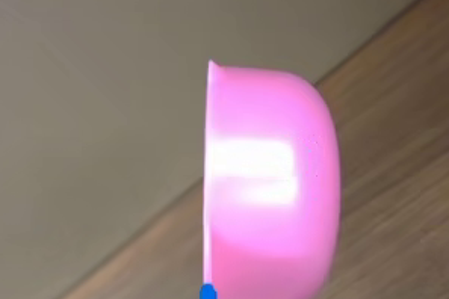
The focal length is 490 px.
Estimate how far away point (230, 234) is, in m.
0.107
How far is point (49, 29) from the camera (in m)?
0.300
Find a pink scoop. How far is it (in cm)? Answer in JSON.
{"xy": [272, 171], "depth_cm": 10.8}
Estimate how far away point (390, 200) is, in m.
0.400
